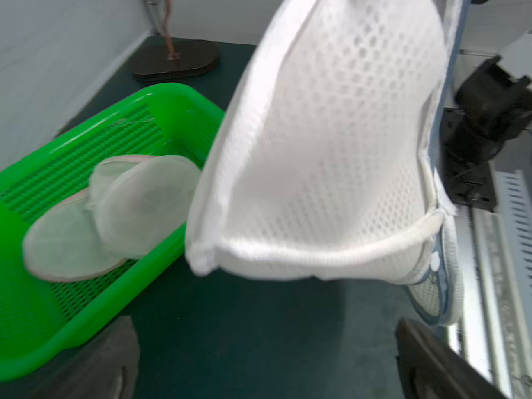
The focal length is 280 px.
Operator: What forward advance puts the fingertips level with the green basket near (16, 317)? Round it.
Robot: around 6 inches
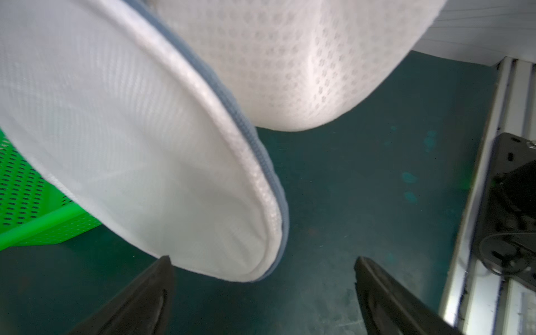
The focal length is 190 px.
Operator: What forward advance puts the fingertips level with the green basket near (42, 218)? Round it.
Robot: around 3 inches
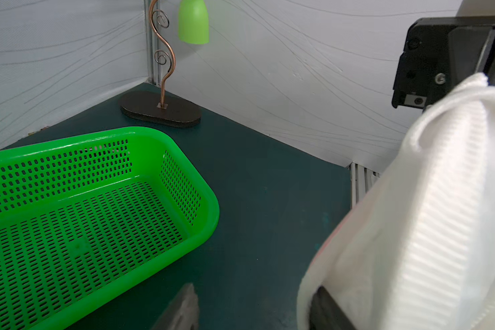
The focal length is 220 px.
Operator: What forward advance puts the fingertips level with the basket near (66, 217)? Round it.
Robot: around 9 inches
